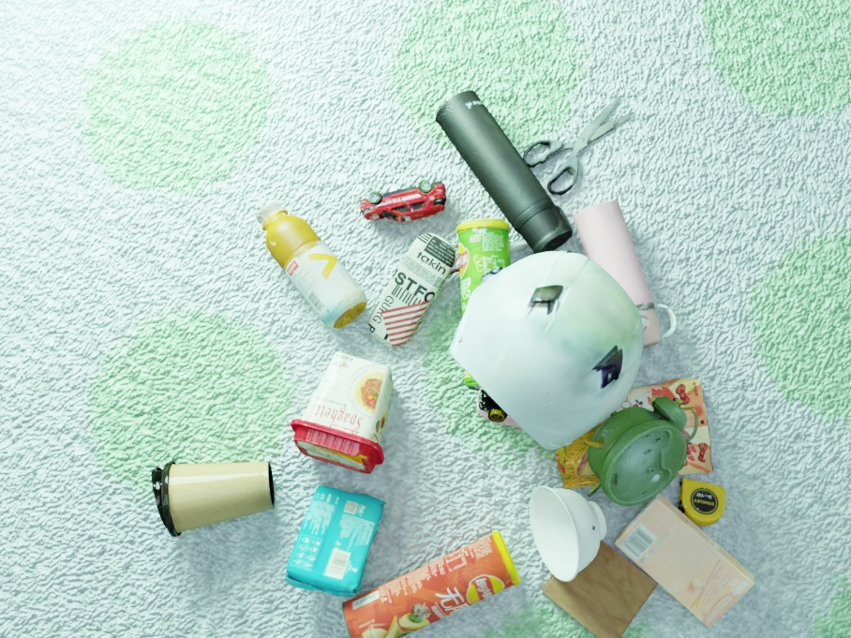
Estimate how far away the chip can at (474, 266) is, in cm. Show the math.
Edge pixels: (476, 219), (476, 389)
Real size across the view ≈ 22.3 cm
Apparent size = 389 - 219 = 170 px
Focal length ≈ 860 px
Depth = focal length × real size / apparent size = 860 × 22.3 / 170 = 112.8 cm
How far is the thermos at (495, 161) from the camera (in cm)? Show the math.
Edge pixels: (449, 99), (557, 248)
Real size across the view ≈ 25.2 cm
Apparent size = √((557 - 449)² + (248 - 99)²) = 184 px
Depth = focal length × real size / apparent size = 860 × 25.2 / 184 = 117.8 cm
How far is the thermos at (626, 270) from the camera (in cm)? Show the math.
Edge pixels: (589, 206), (659, 342)
Real size across the view ≈ 20.4 cm
Apparent size = √((659 - 589)² + (342 - 206)²) = 153 px
Depth = focal length × real size / apparent size = 860 × 20.4 / 153 = 114.7 cm
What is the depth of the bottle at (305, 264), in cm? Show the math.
Edge pixels: (264, 207), (354, 319)
Real size across the view ≈ 19.2 cm
Apparent size = √((354 - 264)² + (319 - 207)²) = 144 px
Depth = focal length × real size / apparent size = 860 × 19.2 / 144 = 114.7 cm
